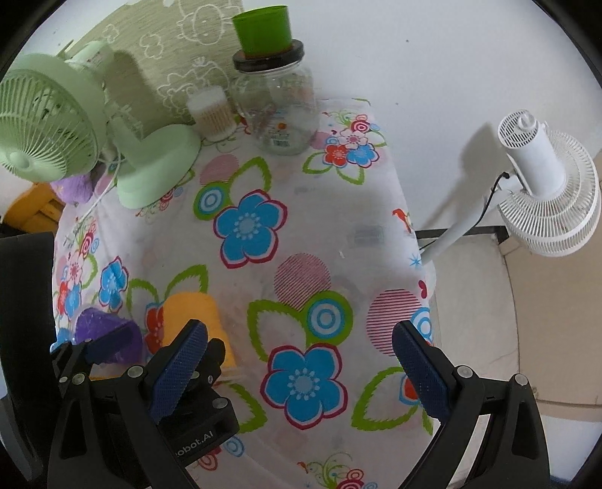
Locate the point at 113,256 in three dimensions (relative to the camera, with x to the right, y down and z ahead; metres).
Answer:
(-0.282, -0.001, 0.268)

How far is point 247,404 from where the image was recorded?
18.9 cm

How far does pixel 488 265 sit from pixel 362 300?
1.11 metres

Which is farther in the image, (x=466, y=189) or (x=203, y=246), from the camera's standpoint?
(x=466, y=189)

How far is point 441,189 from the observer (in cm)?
58.2

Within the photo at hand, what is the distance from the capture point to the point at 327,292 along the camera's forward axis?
8.61 inches

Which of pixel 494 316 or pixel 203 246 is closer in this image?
pixel 203 246

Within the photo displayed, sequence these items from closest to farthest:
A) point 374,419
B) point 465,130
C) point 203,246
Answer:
1. point 374,419
2. point 203,246
3. point 465,130

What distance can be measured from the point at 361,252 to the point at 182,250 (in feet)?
0.67

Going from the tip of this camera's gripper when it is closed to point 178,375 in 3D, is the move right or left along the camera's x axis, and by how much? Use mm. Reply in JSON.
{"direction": "left", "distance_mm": 51}

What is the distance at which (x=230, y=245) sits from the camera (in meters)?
0.25

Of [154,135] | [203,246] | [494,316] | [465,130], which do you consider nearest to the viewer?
[203,246]

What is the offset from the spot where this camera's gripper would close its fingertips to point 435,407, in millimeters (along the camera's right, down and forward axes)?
(49, 19, -68)

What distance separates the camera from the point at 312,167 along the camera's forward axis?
27.0 centimetres

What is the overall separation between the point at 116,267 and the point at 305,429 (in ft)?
1.05

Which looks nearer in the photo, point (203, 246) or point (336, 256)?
point (336, 256)

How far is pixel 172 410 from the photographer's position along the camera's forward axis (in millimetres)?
67

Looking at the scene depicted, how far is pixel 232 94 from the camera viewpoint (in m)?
0.21

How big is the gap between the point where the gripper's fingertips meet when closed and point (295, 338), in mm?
88

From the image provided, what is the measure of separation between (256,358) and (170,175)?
27.6 centimetres

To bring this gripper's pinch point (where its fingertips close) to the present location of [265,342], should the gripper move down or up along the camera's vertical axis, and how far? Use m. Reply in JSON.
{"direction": "down", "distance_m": 0.045}

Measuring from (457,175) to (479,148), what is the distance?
0.393 ft

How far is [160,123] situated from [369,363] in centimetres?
50.0

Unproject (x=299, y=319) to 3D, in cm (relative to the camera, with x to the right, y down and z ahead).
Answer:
(0.0, 5.9, 21.3)

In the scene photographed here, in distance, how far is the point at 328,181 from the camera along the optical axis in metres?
0.26

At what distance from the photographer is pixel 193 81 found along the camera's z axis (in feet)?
0.87

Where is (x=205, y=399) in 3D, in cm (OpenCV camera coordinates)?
(-4.6, 7.0, 9.1)
